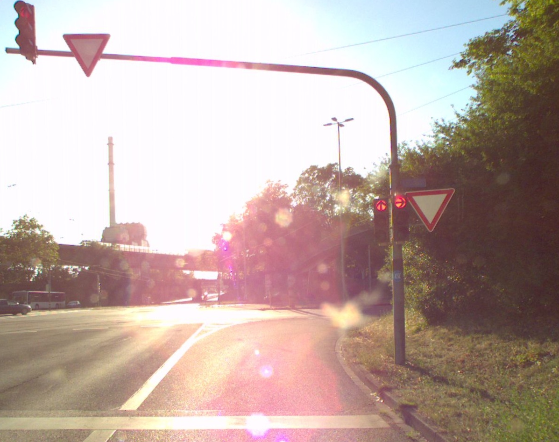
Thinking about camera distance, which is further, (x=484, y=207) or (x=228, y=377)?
(x=484, y=207)

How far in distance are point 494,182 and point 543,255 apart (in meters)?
1.74

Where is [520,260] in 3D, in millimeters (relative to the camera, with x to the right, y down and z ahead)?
(4980, 900, 10062)

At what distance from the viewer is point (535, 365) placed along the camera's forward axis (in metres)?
6.65

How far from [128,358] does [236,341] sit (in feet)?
13.1

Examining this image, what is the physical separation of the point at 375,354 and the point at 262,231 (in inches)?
2760

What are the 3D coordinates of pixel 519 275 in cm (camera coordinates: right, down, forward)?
(430, 103, 866)

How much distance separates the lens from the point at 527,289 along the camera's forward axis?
8.76 meters

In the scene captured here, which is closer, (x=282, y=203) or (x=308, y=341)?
(x=308, y=341)

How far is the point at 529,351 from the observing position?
23.8 feet

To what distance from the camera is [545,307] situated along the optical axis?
8.52 meters

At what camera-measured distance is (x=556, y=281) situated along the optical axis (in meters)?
8.71

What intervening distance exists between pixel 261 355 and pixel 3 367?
5.63 m

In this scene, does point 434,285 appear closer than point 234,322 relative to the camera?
Yes

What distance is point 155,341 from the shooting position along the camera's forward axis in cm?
1345

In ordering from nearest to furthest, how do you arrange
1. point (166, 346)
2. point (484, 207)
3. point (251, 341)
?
point (484, 207) < point (166, 346) < point (251, 341)

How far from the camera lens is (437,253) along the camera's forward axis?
438 inches

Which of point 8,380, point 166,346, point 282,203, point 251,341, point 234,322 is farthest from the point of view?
point 282,203

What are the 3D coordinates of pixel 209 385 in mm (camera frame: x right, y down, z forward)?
(-1156, 2635, 6987)

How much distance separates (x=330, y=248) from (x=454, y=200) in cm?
4810

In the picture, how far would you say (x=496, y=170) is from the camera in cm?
913

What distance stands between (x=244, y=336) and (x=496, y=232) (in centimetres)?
809

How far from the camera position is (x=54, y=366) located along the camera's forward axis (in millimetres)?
9001
